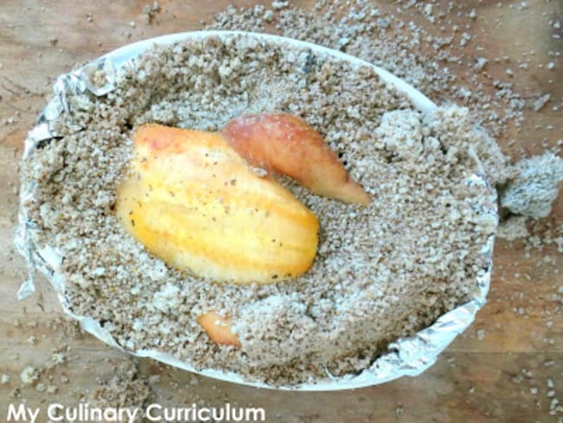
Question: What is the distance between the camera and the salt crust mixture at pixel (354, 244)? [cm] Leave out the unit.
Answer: 71.8

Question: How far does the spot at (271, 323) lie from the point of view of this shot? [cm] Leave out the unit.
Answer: 69.6

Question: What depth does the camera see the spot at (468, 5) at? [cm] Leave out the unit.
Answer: 80.7

